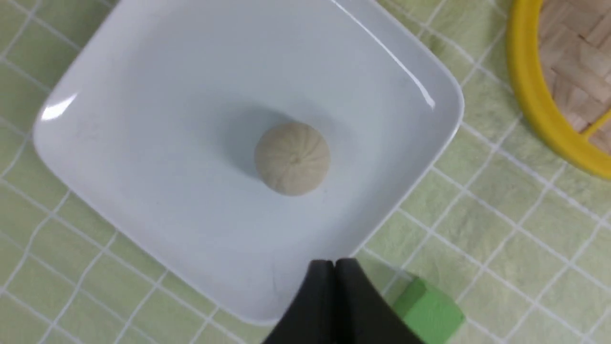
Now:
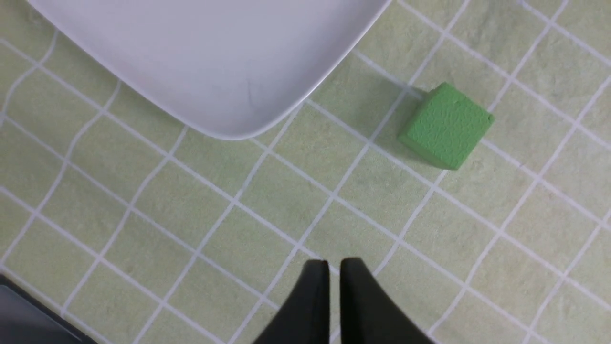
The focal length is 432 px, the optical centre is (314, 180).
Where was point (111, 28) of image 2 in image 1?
[167, 226]
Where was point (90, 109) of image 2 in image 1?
[146, 283]
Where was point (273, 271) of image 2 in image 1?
out of view
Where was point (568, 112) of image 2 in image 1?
[528, 295]
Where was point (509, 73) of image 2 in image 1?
[482, 263]
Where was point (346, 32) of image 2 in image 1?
[351, 236]
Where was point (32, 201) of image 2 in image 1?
out of view
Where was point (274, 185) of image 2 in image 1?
out of view
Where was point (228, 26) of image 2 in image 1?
[259, 225]
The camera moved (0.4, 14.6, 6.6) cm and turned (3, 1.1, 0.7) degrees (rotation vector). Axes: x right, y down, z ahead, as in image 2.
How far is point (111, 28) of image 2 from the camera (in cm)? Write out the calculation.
Match in image 1: (167, 226)
Lens distortion: small
With the camera's turn undone = (167, 226) rotated by (-3, -1.1, -0.7) degrees = (157, 251)
Disparity in y = 251 - 28 = 223 px
Pixels from centre = 251 - 180 = 71 px
Depth = (focal length * move down - pixels from centre * move ahead) / disparity = (432 * 14.6 - 71 * 6.6) / 223 = (6307.2 - 468.6) / 223 = 5838.6 / 223 = 26.2 cm
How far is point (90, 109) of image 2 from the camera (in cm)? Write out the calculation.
Match in image 1: (146, 283)
Lens distortion: small
With the camera's turn undone = (146, 283) rotated by (-3, -1.1, -0.7) degrees = (135, 310)
Disparity in y = 310 - 109 = 201 px
Pixels from centre = 310 - 180 = 130 px
Depth = (focal length * move down - pixels from centre * move ahead) / disparity = (432 * 14.6 - 130 * 6.6) / 201 = (6307.2 - 858) / 201 = 5449.2 / 201 = 27.1 cm
